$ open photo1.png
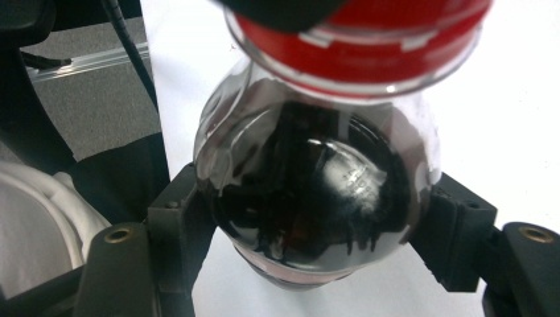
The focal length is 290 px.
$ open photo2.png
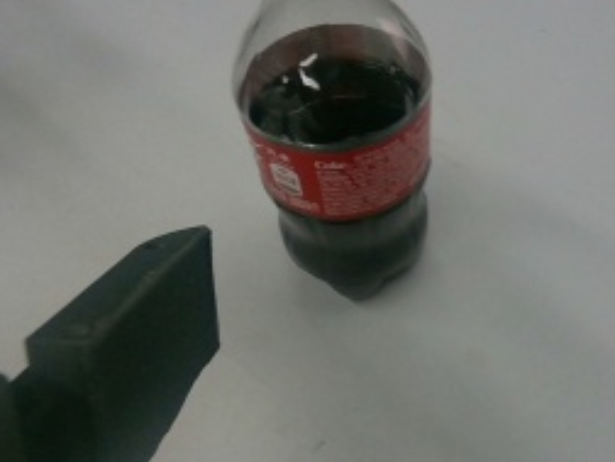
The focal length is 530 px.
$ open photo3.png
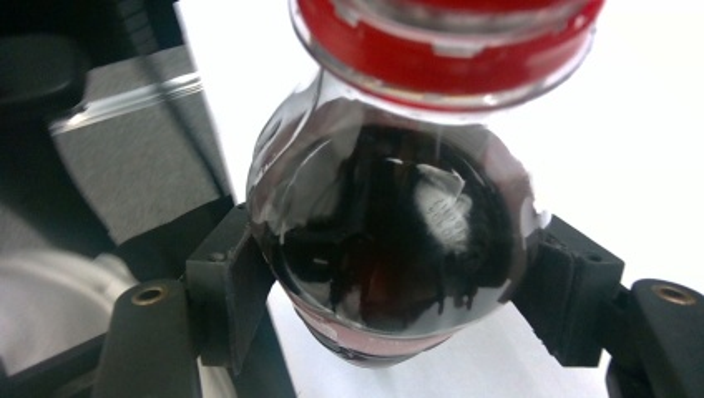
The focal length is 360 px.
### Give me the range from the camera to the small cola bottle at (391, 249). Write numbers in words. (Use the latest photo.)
Six centimetres.

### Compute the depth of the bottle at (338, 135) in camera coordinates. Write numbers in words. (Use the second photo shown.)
Sixteen centimetres.

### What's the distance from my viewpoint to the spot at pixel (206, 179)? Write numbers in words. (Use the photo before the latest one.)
Twenty-nine centimetres.

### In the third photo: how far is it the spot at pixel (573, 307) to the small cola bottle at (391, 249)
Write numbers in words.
Four centimetres.

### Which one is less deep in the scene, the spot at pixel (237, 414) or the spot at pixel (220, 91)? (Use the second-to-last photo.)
The spot at pixel (237, 414).

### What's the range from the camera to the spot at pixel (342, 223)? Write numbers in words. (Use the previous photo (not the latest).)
Nineteen centimetres.

